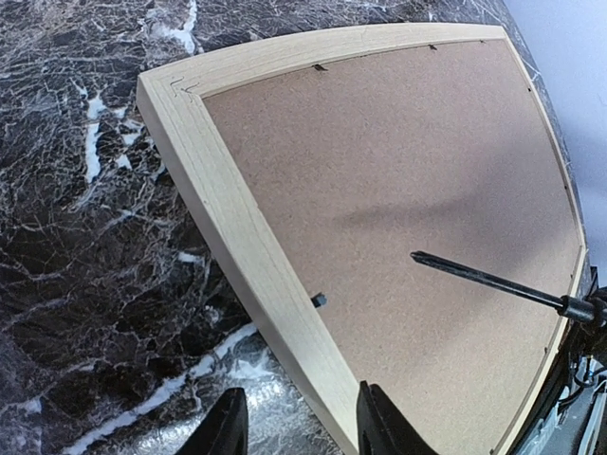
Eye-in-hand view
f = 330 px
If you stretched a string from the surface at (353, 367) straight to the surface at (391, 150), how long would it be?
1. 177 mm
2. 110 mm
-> 2.
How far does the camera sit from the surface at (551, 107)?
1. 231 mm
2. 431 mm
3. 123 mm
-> 2.
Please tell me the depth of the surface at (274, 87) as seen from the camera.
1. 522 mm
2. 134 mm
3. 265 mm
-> 2.
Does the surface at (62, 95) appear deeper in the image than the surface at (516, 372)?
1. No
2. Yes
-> 1.
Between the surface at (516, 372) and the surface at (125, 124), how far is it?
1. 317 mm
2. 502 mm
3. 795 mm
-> 1.
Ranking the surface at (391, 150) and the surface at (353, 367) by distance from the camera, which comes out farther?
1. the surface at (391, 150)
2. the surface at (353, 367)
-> 1.
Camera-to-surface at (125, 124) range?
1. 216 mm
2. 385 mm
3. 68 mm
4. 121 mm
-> 4.
